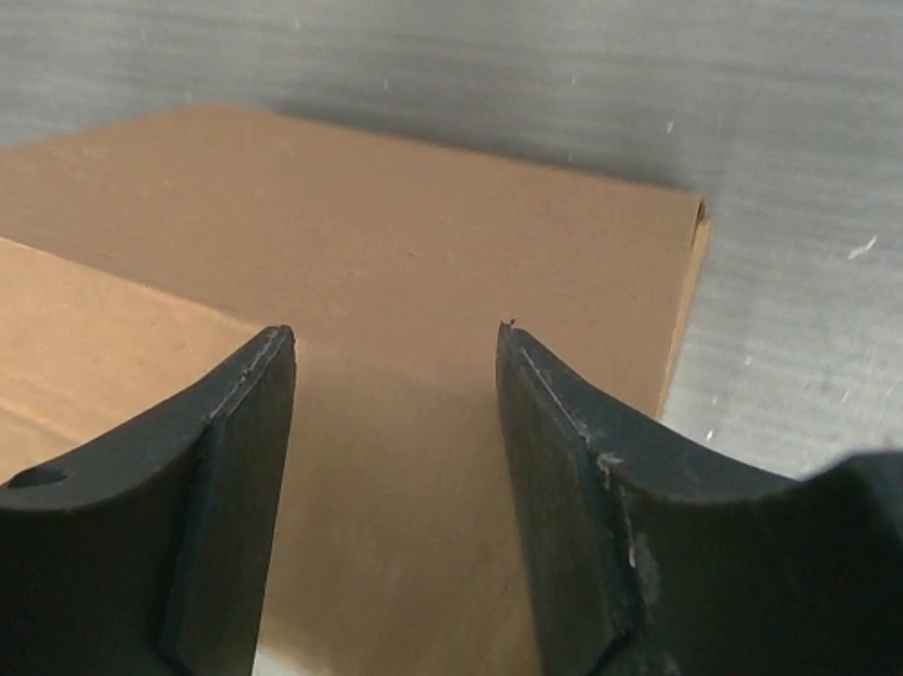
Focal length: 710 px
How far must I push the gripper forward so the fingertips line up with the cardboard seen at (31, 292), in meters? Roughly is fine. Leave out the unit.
0.03
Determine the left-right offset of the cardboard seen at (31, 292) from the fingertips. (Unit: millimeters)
left 100
